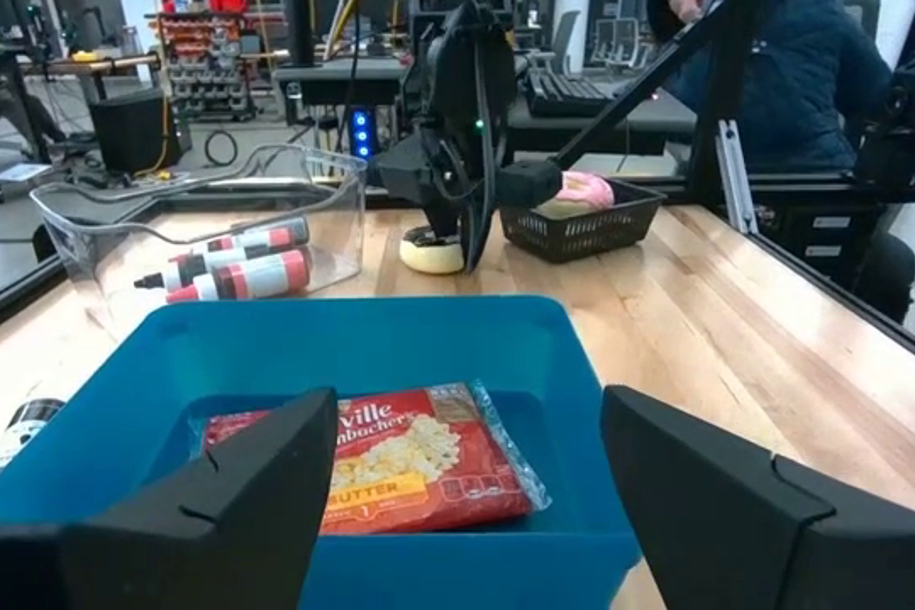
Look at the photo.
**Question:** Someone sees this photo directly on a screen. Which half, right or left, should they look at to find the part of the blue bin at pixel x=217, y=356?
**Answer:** Left.

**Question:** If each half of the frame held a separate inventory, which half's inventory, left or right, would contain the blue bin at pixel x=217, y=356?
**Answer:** Left.

